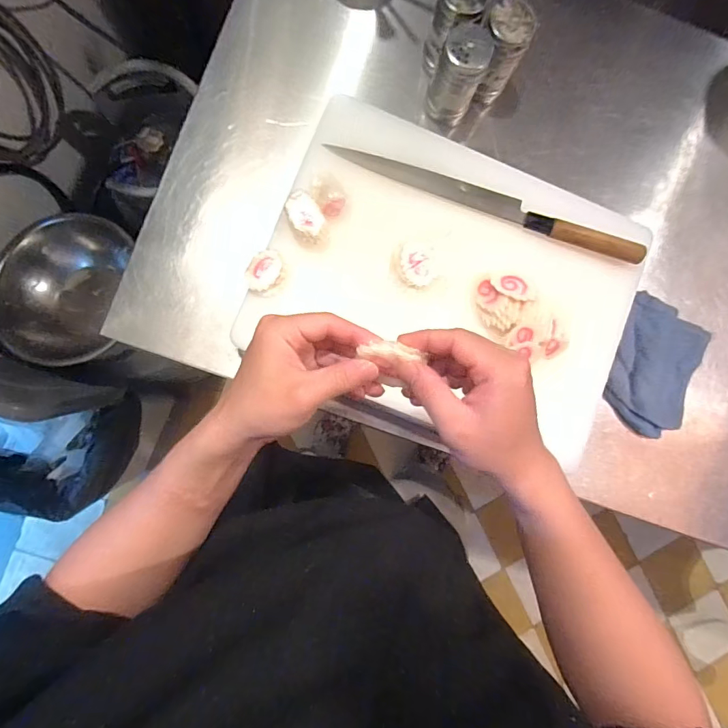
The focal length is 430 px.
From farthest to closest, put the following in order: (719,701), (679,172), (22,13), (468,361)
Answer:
(719,701) > (22,13) > (679,172) > (468,361)

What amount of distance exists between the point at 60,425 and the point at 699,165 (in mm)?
1198

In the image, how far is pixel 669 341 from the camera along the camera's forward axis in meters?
0.50

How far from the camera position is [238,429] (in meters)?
0.29

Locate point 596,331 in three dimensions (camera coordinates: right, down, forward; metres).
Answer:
(0.257, -0.036, 0.470)

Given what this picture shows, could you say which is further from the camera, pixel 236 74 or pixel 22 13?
pixel 22 13

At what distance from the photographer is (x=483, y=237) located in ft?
1.50

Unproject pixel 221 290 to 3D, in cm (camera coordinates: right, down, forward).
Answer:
(-16.2, -8.4, 48.3)

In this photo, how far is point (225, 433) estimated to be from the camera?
0.955 ft

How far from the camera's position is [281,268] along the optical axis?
436 mm

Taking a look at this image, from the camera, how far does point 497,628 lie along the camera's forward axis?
347mm

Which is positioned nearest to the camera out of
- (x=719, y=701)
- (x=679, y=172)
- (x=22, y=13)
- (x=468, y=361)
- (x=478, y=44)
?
(x=468, y=361)

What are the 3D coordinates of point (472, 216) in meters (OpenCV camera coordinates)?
(0.117, -0.158, 0.458)

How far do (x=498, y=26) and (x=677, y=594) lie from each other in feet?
5.11

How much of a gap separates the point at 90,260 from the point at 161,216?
33.5cm

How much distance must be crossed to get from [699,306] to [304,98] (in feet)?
1.80

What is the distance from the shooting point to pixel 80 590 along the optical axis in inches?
11.75

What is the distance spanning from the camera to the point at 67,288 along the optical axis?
74.4 cm

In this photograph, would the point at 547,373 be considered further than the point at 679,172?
No

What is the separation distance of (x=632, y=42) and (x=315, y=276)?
505 millimetres

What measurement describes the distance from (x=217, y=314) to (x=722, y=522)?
65.4cm

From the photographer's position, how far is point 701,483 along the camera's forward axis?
1.707 feet
